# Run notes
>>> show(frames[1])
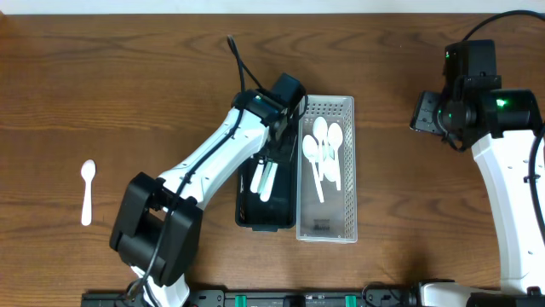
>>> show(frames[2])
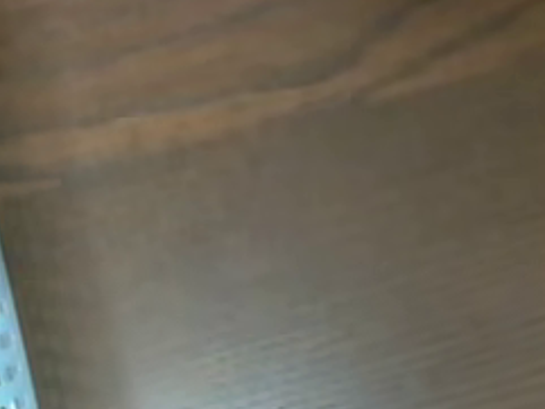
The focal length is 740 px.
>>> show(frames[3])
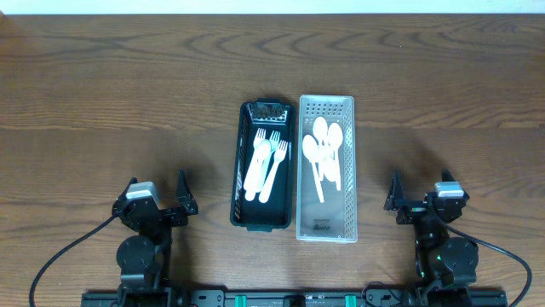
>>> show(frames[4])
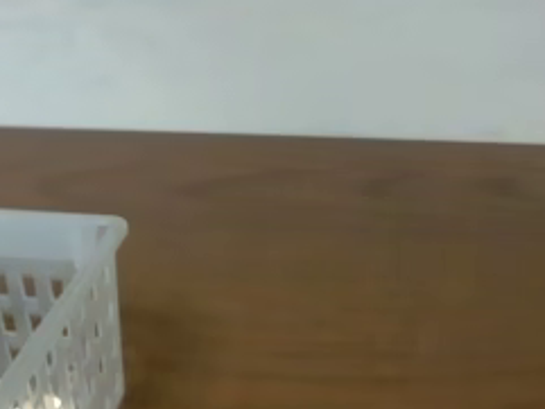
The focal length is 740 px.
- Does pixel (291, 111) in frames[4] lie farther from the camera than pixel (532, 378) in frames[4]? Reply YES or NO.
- YES.
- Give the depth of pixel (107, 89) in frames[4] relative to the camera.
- It's roughly 62.5 cm from the lens.
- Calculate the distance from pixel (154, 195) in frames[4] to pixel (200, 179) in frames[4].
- About 3.8 cm apart.
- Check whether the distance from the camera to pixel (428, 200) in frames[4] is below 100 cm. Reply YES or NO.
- YES.
